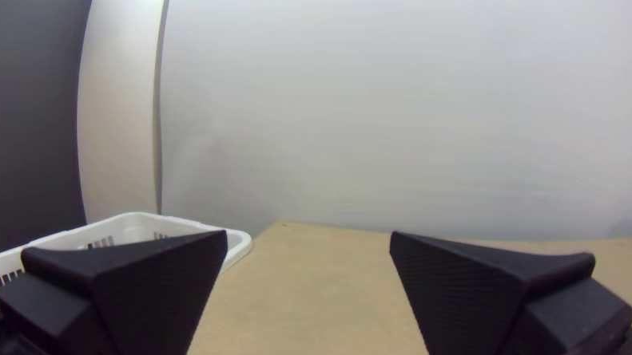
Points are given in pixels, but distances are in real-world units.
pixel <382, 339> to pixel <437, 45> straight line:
20.4 in.
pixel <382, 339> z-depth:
8.7 in.
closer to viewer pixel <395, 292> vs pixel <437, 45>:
Pixel <395, 292>.
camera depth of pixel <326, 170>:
22.7 in.
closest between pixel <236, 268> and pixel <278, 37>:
Pixel <236, 268>.
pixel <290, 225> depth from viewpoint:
18.9 in.
